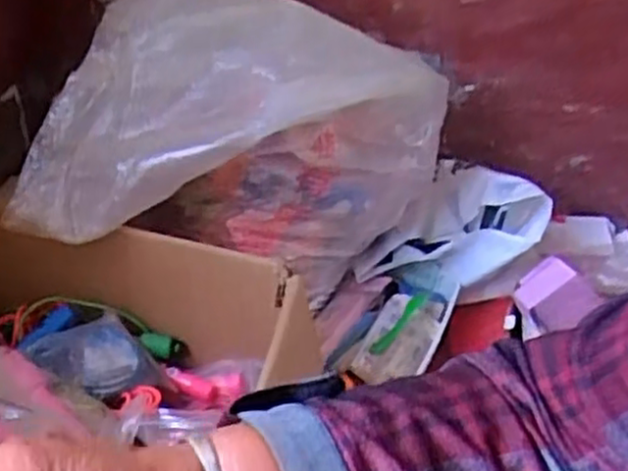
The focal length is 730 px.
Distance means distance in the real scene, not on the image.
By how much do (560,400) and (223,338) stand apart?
1.990ft

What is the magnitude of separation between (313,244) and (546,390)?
0.655 m

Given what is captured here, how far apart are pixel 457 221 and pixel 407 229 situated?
7.5 cm

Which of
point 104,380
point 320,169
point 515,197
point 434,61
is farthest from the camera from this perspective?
point 434,61

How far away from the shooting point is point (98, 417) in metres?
0.761

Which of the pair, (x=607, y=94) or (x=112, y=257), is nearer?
(x=112, y=257)

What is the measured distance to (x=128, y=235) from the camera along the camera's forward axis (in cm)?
85.7

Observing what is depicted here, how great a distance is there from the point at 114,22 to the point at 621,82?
2.594 feet

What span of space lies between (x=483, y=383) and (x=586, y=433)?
4.8 centimetres

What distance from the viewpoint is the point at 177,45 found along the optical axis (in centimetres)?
87.9

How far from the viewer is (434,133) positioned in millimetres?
952

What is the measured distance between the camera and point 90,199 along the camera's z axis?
2.832ft

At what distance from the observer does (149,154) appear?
32.17 inches

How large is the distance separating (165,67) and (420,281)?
20.25 inches

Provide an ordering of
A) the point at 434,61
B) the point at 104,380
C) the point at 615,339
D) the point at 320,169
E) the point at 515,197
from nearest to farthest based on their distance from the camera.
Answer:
the point at 615,339 → the point at 104,380 → the point at 320,169 → the point at 515,197 → the point at 434,61

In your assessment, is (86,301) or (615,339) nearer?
(615,339)

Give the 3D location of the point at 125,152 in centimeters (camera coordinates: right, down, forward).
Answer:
(-22.5, -9.9, 84.9)

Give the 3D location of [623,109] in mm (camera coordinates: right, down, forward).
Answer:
(482, -199, 1232)

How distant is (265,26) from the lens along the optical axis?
37.08 inches

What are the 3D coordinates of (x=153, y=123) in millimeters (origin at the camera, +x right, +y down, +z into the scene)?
(-191, -134, 854)

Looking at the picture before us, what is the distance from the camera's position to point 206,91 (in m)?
0.858

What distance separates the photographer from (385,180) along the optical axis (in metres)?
0.965

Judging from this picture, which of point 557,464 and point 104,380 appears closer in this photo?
point 557,464
